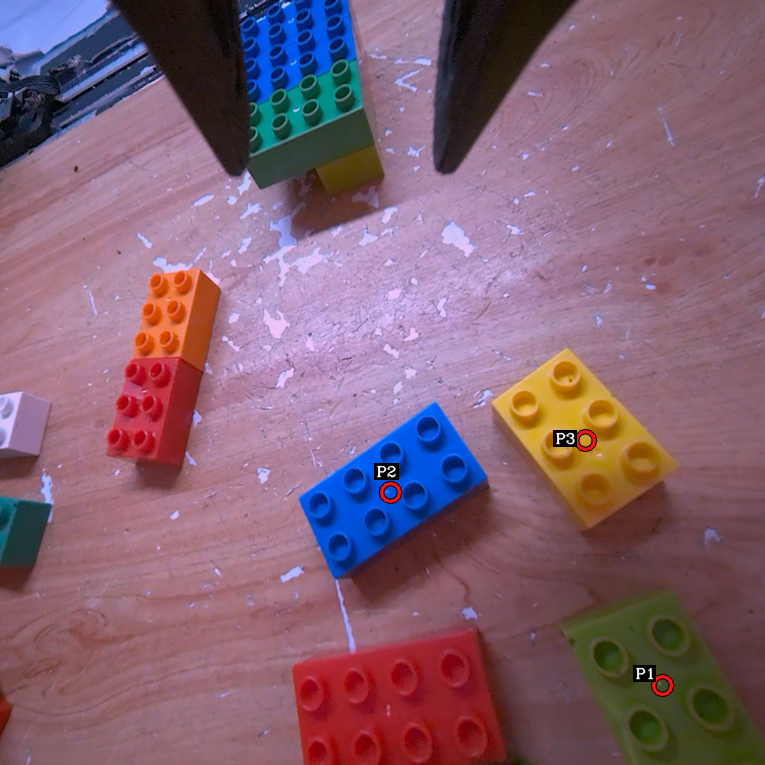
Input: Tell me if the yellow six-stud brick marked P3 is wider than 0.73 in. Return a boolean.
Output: True
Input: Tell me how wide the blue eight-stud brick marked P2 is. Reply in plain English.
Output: Width-wise, the blue eight-stud brick marked P2 comes in at 1.2 in.
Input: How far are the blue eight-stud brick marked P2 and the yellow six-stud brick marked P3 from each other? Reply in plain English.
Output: The segment joining the blue eight-stud brick marked P2 and the yellow six-stud brick marked P3 has a length of 2.6 in.
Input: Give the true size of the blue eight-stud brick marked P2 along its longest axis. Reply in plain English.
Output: At its longest, the blue eight-stud brick marked P2 measures roughly 2.5 in.
